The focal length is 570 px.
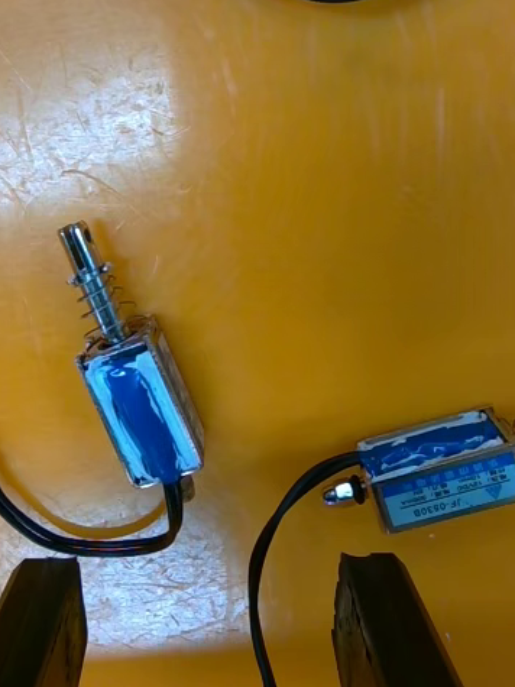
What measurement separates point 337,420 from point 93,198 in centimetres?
6.9

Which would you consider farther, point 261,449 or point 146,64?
point 261,449

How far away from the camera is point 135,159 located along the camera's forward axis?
107 mm

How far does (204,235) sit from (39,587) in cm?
6.9

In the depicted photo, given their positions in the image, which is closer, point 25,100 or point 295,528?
point 25,100

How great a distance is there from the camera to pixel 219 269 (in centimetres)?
11.5

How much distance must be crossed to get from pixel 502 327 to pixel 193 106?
0.077 meters

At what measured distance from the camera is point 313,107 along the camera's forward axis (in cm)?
10.6

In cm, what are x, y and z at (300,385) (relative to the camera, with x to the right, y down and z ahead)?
(0.9, 0.9, 12.3)

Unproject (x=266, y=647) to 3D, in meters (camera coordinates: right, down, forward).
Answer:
(0.002, 0.075, 0.146)

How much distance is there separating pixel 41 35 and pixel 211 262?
0.053 metres

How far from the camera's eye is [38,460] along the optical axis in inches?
4.99

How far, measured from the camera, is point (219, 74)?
0.103m

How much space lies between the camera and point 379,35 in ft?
0.336

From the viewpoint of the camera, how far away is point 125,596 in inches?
5.51

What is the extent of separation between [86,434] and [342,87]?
0.089 meters

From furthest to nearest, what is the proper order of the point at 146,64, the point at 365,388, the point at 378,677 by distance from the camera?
the point at 365,388, the point at 146,64, the point at 378,677

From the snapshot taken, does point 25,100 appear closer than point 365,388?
Yes

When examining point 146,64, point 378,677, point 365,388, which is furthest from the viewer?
point 365,388

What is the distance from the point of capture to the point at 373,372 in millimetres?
123

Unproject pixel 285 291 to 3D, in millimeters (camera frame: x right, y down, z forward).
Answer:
(6, -11, 117)

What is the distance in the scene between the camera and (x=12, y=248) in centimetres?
11.1
